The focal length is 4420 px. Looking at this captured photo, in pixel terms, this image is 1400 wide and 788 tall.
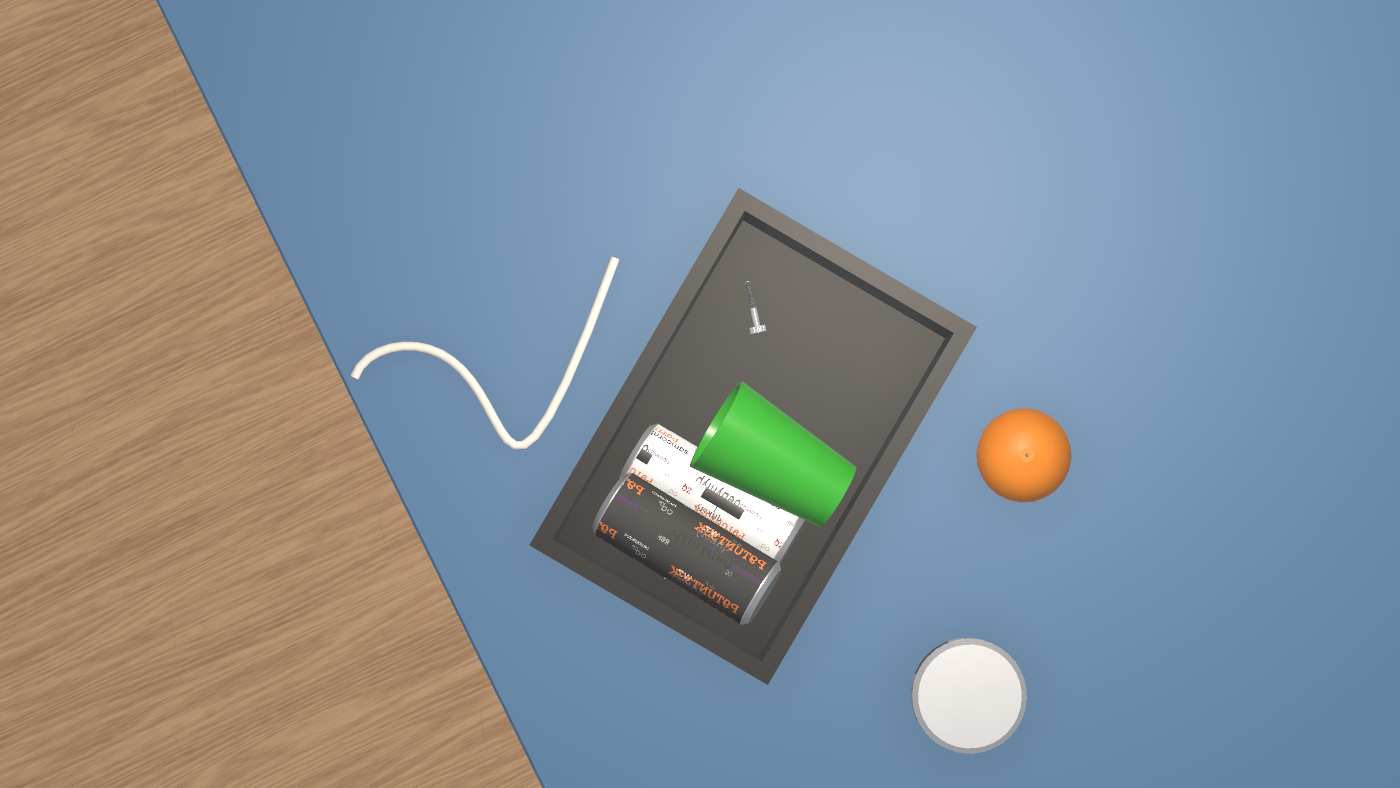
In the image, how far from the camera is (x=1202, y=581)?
3.32m

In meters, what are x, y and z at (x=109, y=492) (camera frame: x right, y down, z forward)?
(-0.548, 0.091, 4.099)

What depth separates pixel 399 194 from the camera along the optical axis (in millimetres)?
3322

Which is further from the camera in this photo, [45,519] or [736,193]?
[45,519]

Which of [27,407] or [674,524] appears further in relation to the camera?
[27,407]

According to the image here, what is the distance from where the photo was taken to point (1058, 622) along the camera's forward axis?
3.31 m

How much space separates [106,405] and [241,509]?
6.23 inches

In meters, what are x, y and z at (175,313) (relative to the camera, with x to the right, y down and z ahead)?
(-0.487, -0.075, 4.102)

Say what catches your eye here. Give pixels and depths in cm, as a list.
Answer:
- bolt (754, 312): 330.9 cm

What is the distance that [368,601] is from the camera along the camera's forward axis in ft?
13.44

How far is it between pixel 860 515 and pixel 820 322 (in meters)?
0.19

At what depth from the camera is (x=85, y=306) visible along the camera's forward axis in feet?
13.46

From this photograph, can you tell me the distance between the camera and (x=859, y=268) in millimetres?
3201

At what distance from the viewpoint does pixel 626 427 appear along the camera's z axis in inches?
130.53

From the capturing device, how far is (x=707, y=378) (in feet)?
10.88

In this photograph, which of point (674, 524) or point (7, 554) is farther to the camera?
point (7, 554)

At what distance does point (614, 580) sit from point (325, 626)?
94.8cm

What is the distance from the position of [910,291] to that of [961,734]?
339 millimetres
